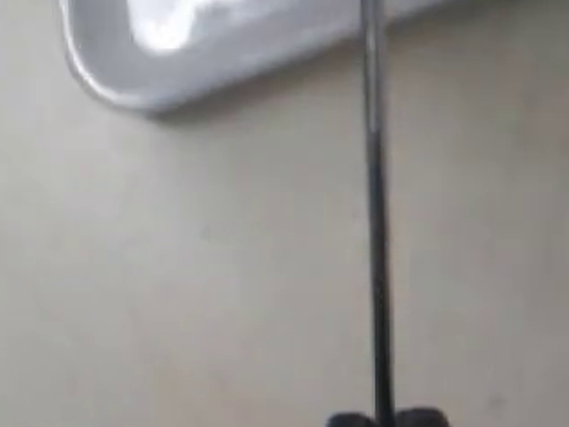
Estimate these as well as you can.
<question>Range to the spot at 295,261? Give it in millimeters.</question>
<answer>Roughly 232mm from the viewpoint.</answer>
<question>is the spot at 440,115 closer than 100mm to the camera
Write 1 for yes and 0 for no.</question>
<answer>0</answer>
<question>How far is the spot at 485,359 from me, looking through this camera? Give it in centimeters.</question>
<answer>Approximately 19.9cm.</answer>
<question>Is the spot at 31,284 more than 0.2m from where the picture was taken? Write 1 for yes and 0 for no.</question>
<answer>1</answer>
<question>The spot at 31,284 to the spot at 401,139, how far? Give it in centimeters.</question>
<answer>Around 13.3cm, point to point.</answer>
